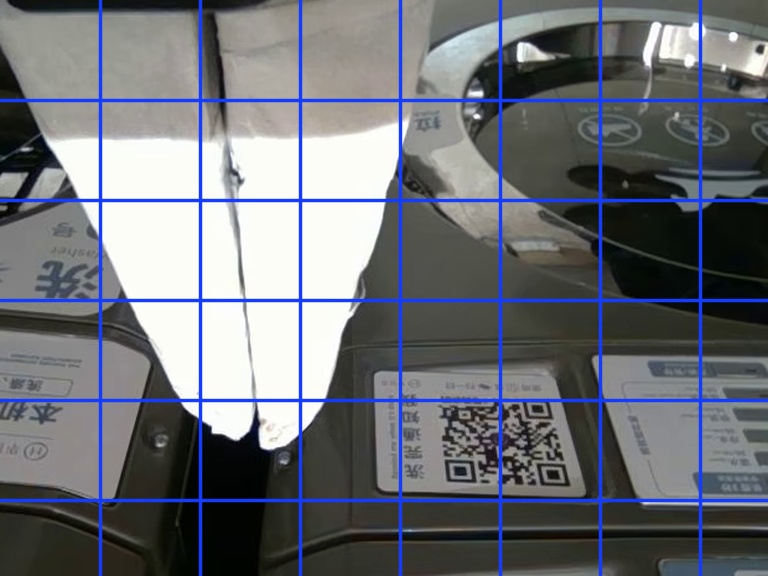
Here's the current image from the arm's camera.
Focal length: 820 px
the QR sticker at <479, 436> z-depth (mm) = 413
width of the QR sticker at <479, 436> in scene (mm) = 100
